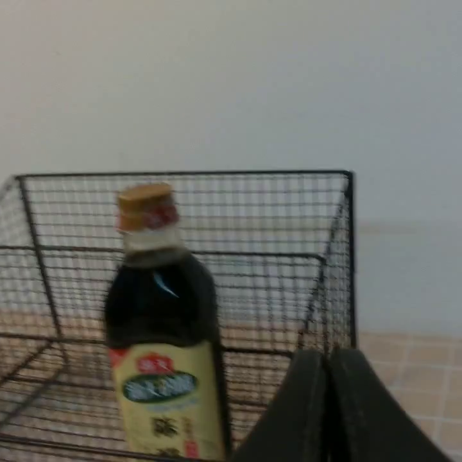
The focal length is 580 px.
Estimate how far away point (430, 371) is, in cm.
62.1
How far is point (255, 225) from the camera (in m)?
0.69
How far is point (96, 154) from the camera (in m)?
0.72
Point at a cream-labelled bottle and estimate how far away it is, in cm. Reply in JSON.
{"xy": [163, 333], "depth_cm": 35.6}
